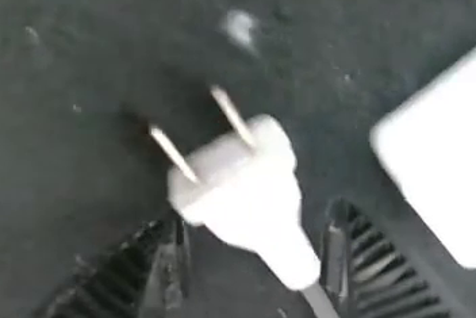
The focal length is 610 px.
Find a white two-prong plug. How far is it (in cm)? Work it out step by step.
Pixel: (235, 188)
Opposite edges: (178, 211), (295, 178)
Apparent size = √((295 − 178)² + (211 − 178)²) = 122 px
Actual size ≈ 2.4 cm
Depth = focal length × actual size / apparent size = 610 × 2.4 / 122 = 12.0 cm
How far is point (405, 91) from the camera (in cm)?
12.6
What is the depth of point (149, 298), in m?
0.104
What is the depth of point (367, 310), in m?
0.097
